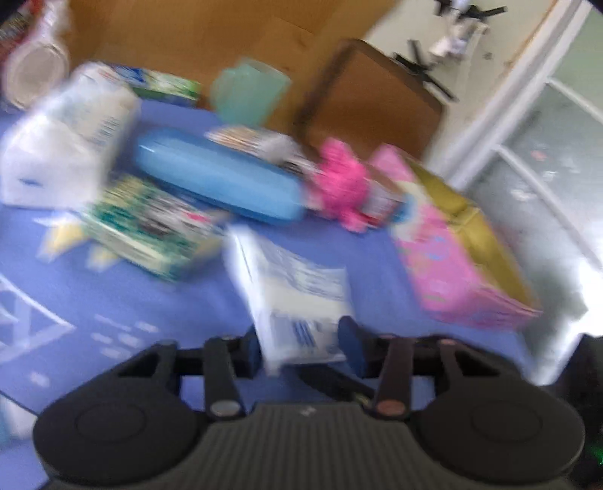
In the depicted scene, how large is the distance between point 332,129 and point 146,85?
34.9cm

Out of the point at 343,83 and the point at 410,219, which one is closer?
the point at 410,219

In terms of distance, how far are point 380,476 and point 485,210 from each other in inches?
29.38

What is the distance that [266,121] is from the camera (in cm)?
47.0

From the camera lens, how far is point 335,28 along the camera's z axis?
37.1cm

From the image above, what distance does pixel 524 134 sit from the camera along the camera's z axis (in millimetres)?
507

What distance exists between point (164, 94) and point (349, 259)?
1.135ft

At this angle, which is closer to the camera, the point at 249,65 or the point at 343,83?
the point at 249,65

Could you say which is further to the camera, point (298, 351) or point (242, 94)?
point (242, 94)

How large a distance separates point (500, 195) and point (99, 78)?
0.784m

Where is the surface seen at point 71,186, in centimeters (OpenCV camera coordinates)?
(-15.3, -4.6, 12.9)

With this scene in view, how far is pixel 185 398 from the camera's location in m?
0.115

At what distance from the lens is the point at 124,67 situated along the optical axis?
0.281m

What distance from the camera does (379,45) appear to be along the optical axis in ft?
1.372

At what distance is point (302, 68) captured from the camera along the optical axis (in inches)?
16.68

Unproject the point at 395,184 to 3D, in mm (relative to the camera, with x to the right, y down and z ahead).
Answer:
(116, -96, 348)

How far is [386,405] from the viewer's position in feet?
0.198
